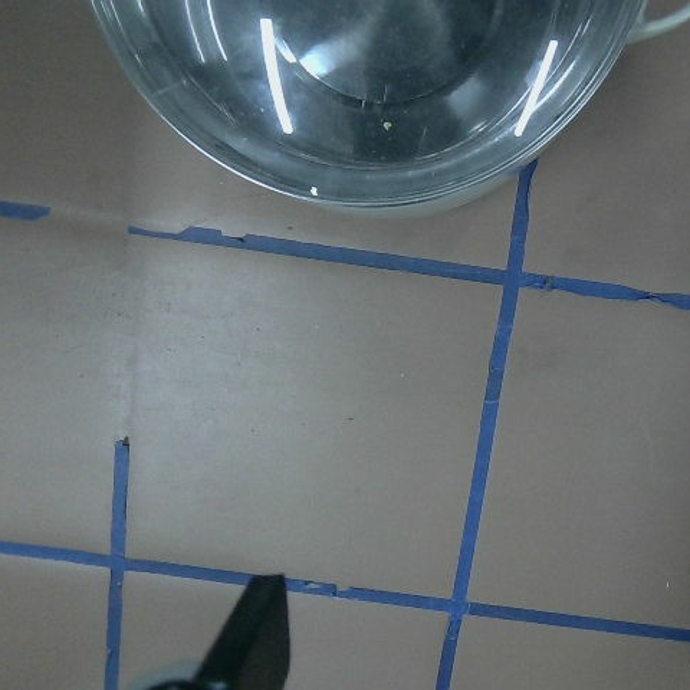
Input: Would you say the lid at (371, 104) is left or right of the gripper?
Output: left
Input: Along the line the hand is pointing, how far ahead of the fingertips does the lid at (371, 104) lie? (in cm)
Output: 23.5
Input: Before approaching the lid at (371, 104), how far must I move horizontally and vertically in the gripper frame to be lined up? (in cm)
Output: left by 5.0, then up by 17.5
